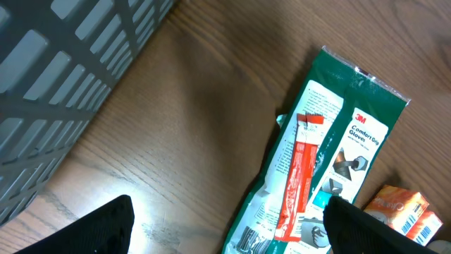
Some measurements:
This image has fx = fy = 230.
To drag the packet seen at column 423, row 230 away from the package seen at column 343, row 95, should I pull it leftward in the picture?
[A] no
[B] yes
[A] no
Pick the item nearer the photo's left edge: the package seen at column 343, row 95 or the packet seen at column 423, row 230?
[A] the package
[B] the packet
[A] the package
